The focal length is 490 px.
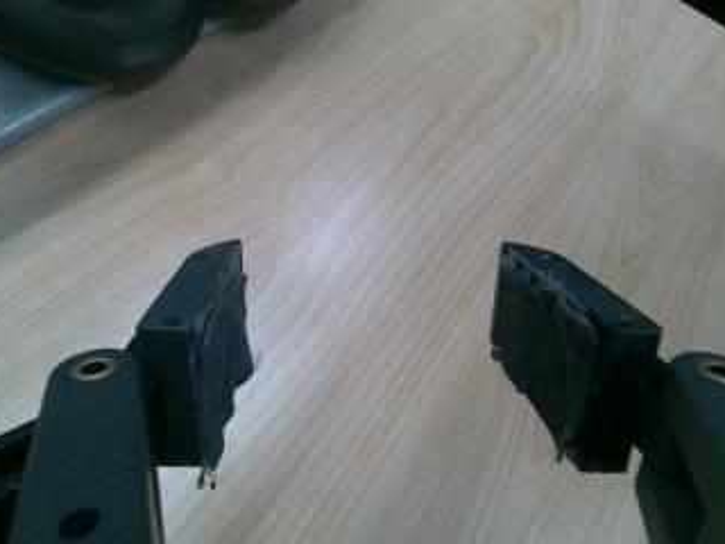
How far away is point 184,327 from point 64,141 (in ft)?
0.61

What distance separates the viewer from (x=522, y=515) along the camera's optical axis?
0.18 meters

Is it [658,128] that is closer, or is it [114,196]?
[114,196]

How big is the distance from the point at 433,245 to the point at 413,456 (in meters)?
0.10

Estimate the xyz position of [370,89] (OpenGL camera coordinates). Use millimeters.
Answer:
(4, 105, -285)

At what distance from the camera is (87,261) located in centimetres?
18.3

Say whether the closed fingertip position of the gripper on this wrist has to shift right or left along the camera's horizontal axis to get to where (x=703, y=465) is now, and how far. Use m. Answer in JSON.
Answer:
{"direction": "right", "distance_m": 0.038}

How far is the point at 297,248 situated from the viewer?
215 millimetres

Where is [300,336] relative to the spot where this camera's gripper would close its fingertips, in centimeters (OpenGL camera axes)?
(-2.6, -2.4, -8.2)

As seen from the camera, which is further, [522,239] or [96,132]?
[522,239]

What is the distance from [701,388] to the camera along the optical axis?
66 millimetres

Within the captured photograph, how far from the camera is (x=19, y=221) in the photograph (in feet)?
0.60

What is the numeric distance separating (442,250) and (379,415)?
0.290 ft

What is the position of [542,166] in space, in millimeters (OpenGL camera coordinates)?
(104, 61, -294)

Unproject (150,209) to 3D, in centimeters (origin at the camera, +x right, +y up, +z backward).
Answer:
(-9.0, 2.7, -20.2)

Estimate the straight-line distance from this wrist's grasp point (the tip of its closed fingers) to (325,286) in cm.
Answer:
9.9

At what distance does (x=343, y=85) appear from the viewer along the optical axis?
28.0 centimetres

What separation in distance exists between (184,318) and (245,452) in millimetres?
111

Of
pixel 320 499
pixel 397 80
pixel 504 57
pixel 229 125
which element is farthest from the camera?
pixel 504 57

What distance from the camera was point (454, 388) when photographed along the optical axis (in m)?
0.20

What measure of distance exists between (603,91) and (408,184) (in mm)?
195

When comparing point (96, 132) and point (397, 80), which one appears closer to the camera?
point (96, 132)

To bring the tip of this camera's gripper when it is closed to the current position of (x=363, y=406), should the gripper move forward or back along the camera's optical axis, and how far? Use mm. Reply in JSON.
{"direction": "forward", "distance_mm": 76}

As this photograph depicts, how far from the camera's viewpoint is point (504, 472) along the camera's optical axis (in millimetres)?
192

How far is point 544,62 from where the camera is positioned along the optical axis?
355 millimetres

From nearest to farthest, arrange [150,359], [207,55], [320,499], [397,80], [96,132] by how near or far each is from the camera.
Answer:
[150,359], [320,499], [96,132], [207,55], [397,80]

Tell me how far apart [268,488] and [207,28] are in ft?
0.77
